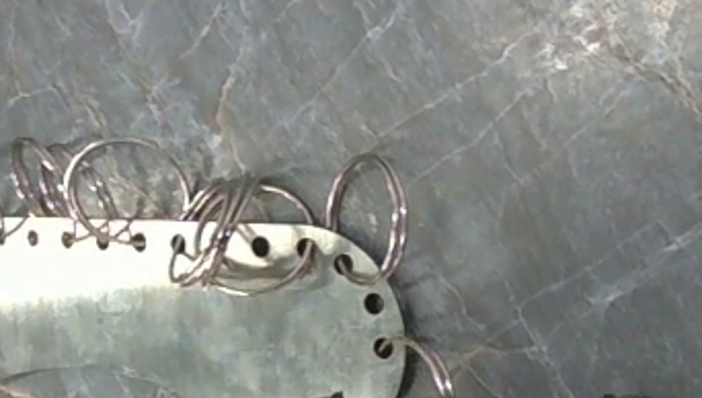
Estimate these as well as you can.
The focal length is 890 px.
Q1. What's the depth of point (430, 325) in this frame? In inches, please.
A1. 6.4 in

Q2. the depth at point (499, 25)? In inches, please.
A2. 6.1 in

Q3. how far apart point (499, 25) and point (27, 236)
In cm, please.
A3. 11.7 cm

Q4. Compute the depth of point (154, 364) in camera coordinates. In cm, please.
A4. 19.5 cm

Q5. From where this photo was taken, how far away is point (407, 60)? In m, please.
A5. 0.163 m

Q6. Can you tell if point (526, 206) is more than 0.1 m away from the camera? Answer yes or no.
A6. Yes

